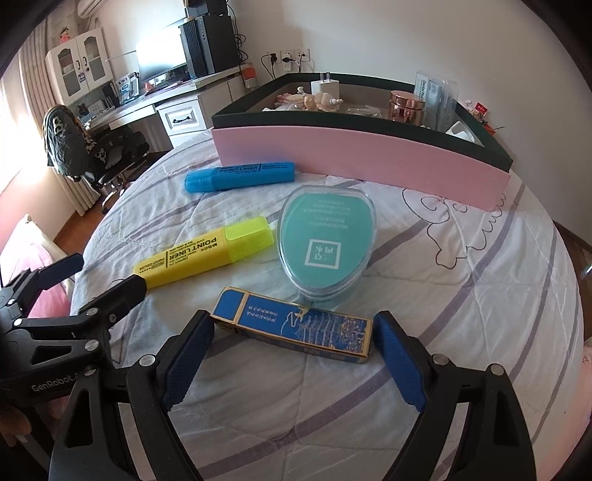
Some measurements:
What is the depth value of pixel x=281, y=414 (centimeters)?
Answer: Approx. 8.7 cm
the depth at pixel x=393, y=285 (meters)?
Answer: Approx. 0.124 m
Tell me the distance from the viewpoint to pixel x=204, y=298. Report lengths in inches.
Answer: Approx. 5.0 in
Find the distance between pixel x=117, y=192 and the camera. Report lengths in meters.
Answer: Approx. 1.405 m
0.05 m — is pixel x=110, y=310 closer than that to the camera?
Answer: No
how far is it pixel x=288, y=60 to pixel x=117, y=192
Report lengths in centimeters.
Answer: Approx. 158.6 cm
